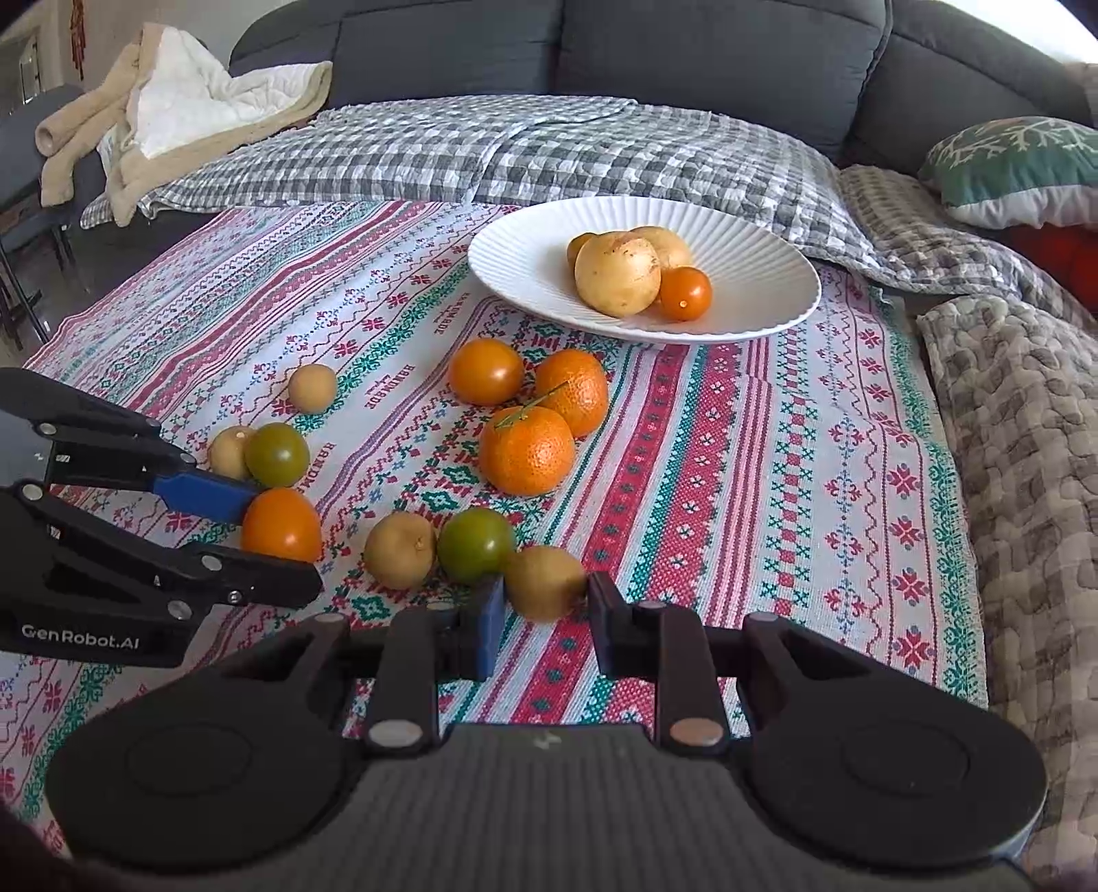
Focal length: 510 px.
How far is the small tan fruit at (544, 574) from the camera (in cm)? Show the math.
Real size ≈ 2.2 cm
Endpoints: (544, 545), (544, 624)
Apparent size = 624 − 545 = 79 px
Distance from the camera = focal length × real size / apparent size = 510 × 2.2 / 79 = 14.2 cm
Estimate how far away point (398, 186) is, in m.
0.454
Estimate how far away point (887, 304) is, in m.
0.315
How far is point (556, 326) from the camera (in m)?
0.276
